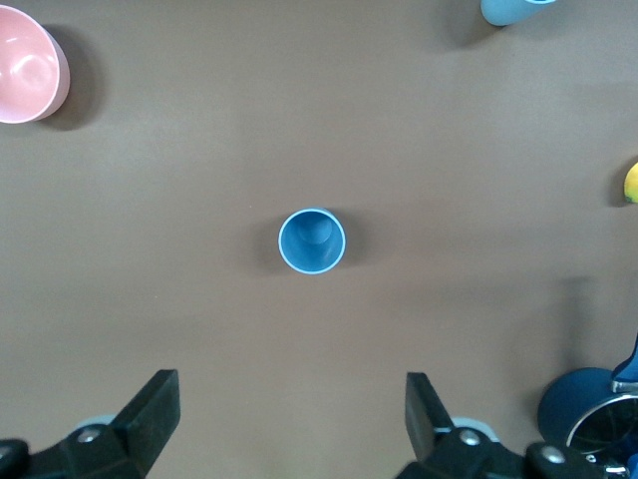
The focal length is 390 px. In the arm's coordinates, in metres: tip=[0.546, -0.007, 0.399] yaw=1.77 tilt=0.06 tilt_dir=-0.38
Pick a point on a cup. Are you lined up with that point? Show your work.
Cup: pixel (311, 235)
Spot straight below the gripper: (320, 237)
Offset right in the picture ~ -0.013 m
Offset up in the picture ~ 0.003 m
Picture right, in the arm's axes = (cos(yaw), sin(yaw)) = (cos(1.77), sin(1.77)) = (-0.198, 0.980)
Picture up, in the arm's axes = (-sin(yaw), cos(yaw)) = (-0.980, -0.198)
Move = offset right * picture right + offset up * picture up = -0.013 * (-0.198, 0.980) + 0.003 * (-0.980, -0.198) = (0.000, -0.013) m
Goal = tip + move = (0.546, -0.007) + (0.000, -0.013) = (0.546, -0.020) m
Distance to move = sqrt(0.000**2 + (-0.013)**2) = 0.013 m
Lined up (within 0.02 m)? 0.013 < 0.02, so yes
